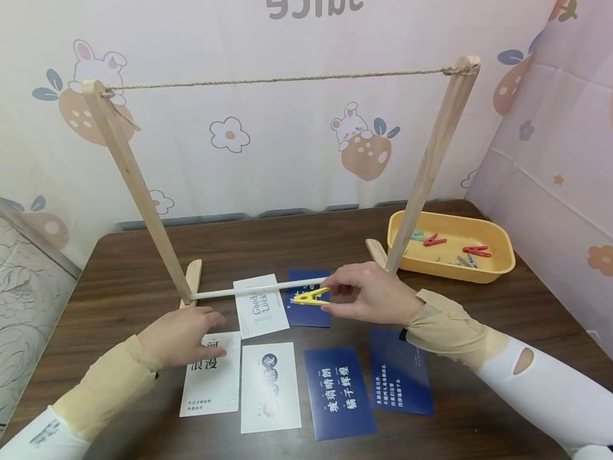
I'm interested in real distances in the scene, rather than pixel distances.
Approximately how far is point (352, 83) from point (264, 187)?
0.317m

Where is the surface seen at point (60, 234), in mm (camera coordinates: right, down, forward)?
(-517, 11, 602)

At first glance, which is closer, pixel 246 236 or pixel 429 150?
pixel 429 150

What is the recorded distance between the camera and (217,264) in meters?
0.690

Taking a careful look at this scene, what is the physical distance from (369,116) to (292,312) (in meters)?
0.488

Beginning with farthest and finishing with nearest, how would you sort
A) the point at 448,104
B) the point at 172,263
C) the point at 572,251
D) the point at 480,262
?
1. the point at 480,262
2. the point at 572,251
3. the point at 172,263
4. the point at 448,104

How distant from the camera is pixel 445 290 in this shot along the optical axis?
0.628 meters

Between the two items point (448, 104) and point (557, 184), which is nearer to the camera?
point (448, 104)

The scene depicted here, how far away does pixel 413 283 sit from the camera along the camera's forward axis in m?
0.649

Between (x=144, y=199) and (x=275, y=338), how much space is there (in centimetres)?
35.2

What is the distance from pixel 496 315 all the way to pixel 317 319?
13.63 inches

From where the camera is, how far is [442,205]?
0.896 metres

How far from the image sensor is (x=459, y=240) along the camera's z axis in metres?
0.724

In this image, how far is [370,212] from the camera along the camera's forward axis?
83.5cm

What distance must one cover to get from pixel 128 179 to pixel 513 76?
27.04 inches

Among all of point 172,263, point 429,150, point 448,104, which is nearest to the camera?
point 448,104

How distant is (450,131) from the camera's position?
14.13 inches

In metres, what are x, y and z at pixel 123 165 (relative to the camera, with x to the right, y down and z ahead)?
(-0.216, -0.084, 0.343)

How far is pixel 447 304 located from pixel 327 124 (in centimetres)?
46.0

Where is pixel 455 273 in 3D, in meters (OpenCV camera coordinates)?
(0.315, 0.104, 0.648)

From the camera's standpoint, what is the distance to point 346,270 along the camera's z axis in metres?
0.411

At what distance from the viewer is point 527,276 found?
2.149 ft
